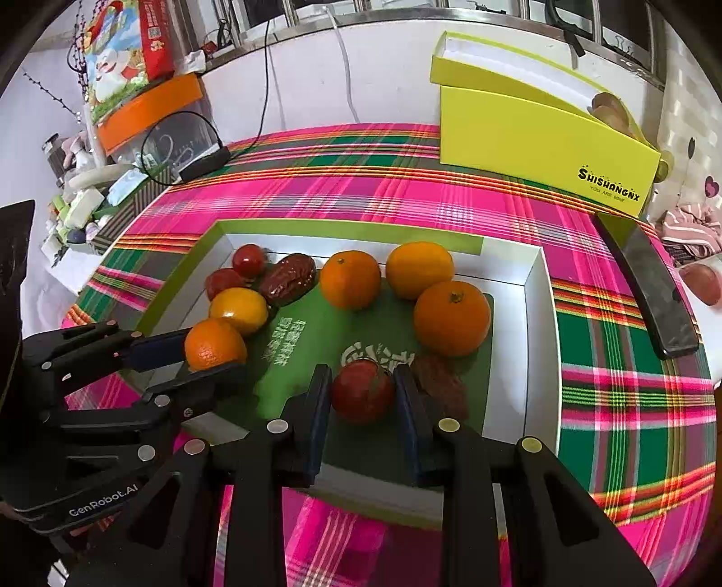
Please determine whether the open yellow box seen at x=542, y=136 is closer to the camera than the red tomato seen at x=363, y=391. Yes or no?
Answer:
No
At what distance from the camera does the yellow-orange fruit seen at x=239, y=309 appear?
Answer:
152 millimeters
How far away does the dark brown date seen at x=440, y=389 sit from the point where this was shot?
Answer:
114 millimeters
